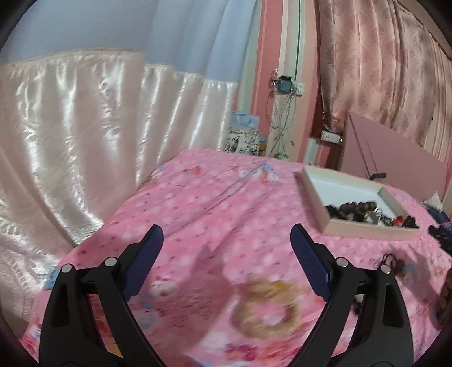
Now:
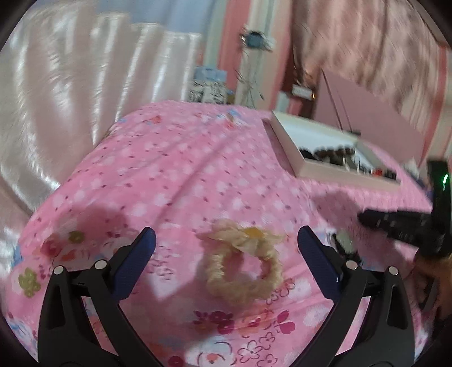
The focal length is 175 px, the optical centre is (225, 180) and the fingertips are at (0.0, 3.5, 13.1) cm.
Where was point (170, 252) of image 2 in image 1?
[211, 299]
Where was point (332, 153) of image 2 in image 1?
[356, 209]
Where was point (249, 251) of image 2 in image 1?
[276, 300]
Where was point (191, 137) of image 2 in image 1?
[231, 195]
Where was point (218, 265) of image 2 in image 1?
[250, 310]
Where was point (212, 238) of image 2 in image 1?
[246, 290]
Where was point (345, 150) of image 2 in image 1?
[368, 205]
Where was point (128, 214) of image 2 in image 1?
[177, 263]
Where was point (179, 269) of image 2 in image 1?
[217, 311]
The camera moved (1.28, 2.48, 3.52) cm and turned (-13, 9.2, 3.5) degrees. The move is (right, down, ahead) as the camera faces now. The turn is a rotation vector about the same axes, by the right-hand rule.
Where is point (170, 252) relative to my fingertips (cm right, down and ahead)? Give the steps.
In image 1: (211, 299)
Lens distortion: too large to triangulate
Depth ≈ 12.1 cm
Right of the camera ≈ -4.2 cm
Down from the camera ≈ 5.6 cm
Offset = (right, down, depth) − fingertips = (-4.2, 5.6, 12.1) − (0.0, 3.5, 13.1) = (-4.2, 2.1, -1.0) cm
Between the fingers? maybe
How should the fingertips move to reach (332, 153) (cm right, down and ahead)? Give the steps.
In image 1: (356, 209)
Lens distortion: too large to triangulate
Depth ≈ 26.4 cm
Right of the camera ≈ 18.8 cm
Down from the camera ≈ -4.8 cm
Offset = (right, down, depth) − fingertips = (18.8, -4.8, 26.4) − (0.0, 3.5, 13.1) = (18.8, -8.3, 13.3) cm
Between the fingers? no
